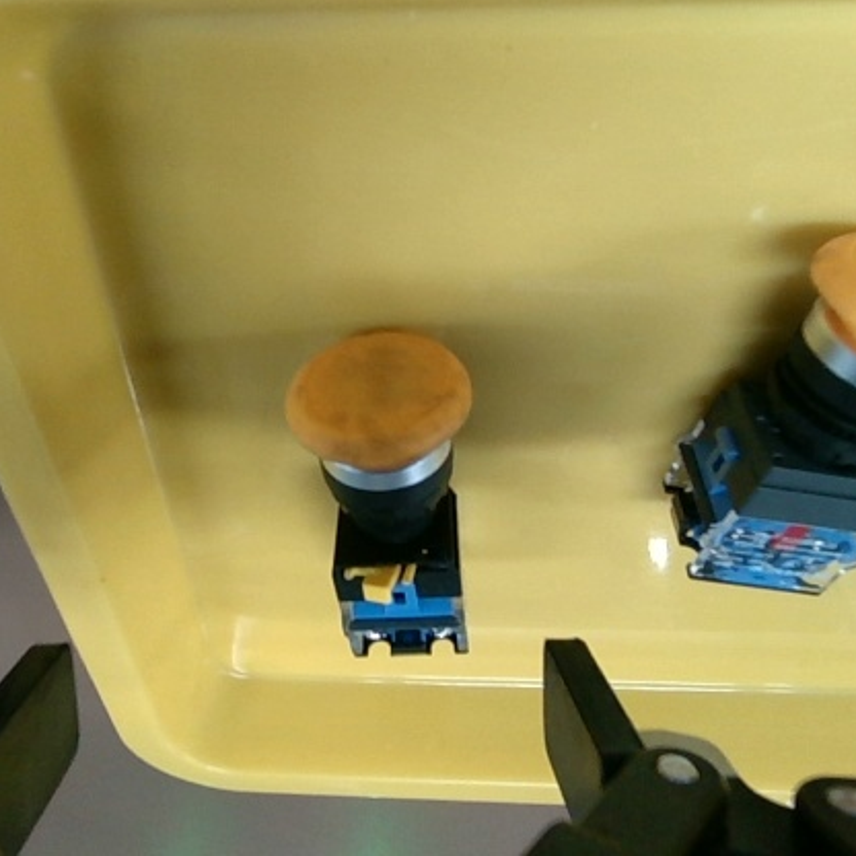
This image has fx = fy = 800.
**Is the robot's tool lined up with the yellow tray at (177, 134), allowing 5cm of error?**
No.

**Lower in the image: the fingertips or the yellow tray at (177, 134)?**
The fingertips.

